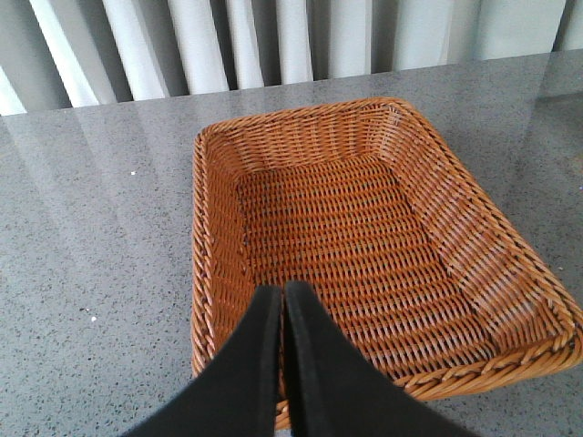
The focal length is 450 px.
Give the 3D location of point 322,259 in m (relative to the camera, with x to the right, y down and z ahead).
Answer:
(0.027, 0.055, 0.399)

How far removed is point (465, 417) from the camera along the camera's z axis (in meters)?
0.298

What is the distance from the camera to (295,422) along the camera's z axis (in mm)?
81

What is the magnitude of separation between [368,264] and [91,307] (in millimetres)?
243

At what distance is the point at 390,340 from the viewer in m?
0.331

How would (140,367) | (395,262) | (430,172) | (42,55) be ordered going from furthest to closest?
(42,55) → (430,172) → (395,262) → (140,367)

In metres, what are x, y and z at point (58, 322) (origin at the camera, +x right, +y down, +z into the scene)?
(-0.196, 0.105, 0.379)

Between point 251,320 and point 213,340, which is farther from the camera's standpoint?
point 213,340

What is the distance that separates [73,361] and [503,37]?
0.709 meters

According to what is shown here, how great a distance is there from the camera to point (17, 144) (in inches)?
24.06

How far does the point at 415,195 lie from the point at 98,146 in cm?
41.3

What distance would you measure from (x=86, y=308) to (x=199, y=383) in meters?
0.365

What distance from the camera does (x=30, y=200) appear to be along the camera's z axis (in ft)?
1.681

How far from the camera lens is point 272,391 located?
73 millimetres

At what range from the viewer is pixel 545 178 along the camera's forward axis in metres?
0.484

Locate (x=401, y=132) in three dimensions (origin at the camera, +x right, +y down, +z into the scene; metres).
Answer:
(0.119, -0.072, 0.488)

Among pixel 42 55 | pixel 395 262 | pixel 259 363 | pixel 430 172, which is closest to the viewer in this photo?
pixel 259 363

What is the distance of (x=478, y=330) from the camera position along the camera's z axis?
332mm

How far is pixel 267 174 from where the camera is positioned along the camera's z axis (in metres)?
0.501

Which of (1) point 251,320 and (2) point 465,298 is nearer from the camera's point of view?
(1) point 251,320

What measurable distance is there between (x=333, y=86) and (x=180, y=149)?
0.848ft

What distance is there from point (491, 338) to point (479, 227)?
8.5 cm

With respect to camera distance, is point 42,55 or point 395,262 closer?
point 395,262
